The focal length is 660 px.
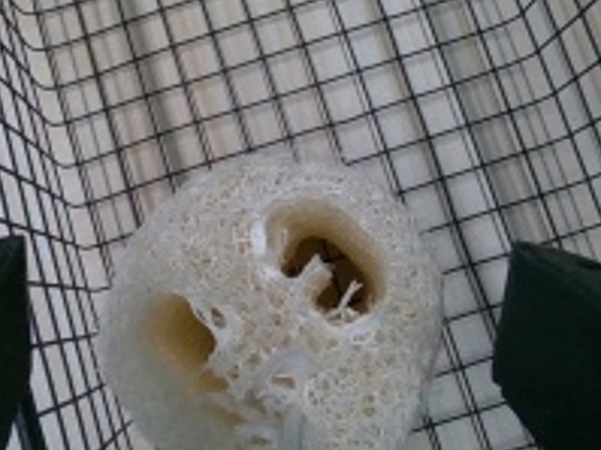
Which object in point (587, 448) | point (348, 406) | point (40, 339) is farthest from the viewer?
point (40, 339)

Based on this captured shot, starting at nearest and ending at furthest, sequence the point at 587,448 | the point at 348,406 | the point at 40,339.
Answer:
the point at 587,448 → the point at 348,406 → the point at 40,339

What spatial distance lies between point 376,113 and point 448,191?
0.105ft

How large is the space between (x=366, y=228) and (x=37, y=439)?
0.069 m

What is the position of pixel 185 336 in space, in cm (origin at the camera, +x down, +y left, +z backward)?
(2.0, 2.1, -11.8)

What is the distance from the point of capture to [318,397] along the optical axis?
0.363 feet

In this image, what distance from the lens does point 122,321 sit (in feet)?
0.383

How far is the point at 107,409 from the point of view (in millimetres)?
189

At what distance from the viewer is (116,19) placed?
20.4 centimetres

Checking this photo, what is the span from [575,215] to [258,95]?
3.93 inches

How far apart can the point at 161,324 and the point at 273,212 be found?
0.029 m

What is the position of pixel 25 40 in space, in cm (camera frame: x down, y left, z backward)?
(-6.0, 8.8, -20.1)

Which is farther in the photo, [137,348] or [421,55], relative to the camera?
[421,55]

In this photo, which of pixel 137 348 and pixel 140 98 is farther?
pixel 140 98

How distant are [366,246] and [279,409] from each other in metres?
0.032

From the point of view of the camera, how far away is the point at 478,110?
20.8cm

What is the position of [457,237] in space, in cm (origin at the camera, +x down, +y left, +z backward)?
(0.4, -4.5, -20.2)

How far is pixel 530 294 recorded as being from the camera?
0.310 ft

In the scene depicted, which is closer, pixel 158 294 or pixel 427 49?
pixel 158 294

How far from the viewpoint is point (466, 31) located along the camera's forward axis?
21.1 centimetres

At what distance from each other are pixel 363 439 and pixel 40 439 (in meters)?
0.056

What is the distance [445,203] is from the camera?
0.203 m

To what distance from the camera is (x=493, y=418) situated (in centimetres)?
19.6
